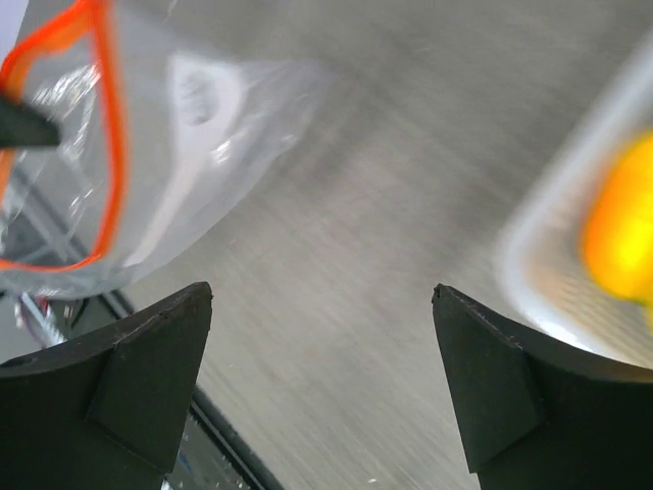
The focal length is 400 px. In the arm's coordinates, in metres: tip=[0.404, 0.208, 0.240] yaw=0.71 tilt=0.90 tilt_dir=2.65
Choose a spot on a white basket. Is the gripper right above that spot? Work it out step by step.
White basket: at (545, 280)
Going straight down, the gripper lands at: (428, 252)
Gap right in the image ≈ 0.092 m
Gap up in the image ≈ -0.019 m
Image right, in the arm's axes = (cos(yaw), sin(yaw)) = (cos(0.71), sin(0.71)) = (0.758, 0.652)
Image up, in the arm's axes = (-sin(yaw), cos(yaw)) = (-0.652, 0.758)
Move = gap right × image right + gap up × image up = 0.092 × (0.758, 0.652) + (-0.019) × (-0.652, 0.758) = (0.082, 0.046) m
Goal = tip + move = (0.404, 0.208) + (0.082, 0.046) = (0.486, 0.254) m
Length of the move = √(0.082² + 0.046²) = 0.094 m
Lined up (within 0.02 m)? 0.094 ≥ 0.02, so no
